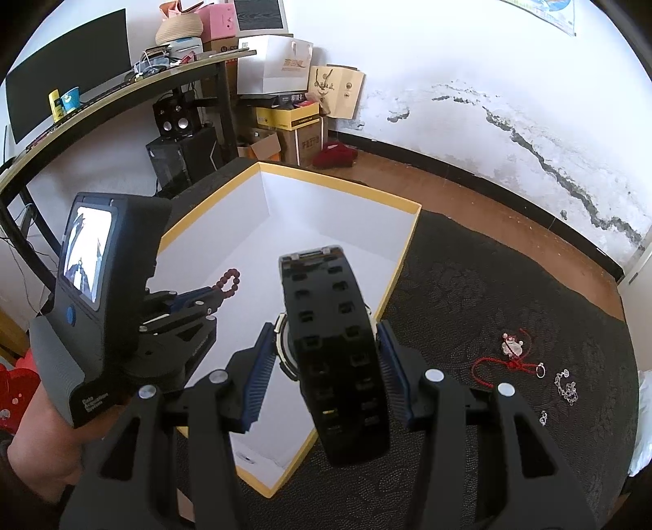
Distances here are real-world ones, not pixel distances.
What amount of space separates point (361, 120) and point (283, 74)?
622 millimetres

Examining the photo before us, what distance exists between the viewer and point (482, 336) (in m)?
0.274

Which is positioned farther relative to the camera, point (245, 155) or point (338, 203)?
point (245, 155)

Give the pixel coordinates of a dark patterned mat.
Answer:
(468, 294)

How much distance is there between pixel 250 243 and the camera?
37.2 centimetres

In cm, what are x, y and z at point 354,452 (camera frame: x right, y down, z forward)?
(1.2, 8.2, 8.8)

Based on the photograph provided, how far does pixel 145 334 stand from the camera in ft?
0.367

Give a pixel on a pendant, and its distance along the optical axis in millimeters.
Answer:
(511,352), 250 millimeters

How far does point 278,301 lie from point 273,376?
3.82 inches

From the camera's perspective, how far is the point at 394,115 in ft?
4.251

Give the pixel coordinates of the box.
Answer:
[398,259]

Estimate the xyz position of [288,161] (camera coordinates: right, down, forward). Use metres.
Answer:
(-0.220, -0.593, 1.308)

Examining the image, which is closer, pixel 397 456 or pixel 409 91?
pixel 397 456

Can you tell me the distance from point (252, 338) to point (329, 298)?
20.4cm

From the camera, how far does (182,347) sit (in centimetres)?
11.8

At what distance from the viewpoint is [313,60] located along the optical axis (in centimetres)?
124.5

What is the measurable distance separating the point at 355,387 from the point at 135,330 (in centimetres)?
10.5

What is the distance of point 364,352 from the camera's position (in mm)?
93

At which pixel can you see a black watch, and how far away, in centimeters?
(334,347), 9.3 centimeters

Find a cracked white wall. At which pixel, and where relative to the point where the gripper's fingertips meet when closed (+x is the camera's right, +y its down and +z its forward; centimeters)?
(509, 102), offset (97.1, -91.9, 71.0)

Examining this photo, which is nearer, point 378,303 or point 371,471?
point 371,471

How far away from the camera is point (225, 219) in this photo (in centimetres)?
32.1

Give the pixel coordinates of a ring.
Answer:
[540,369]
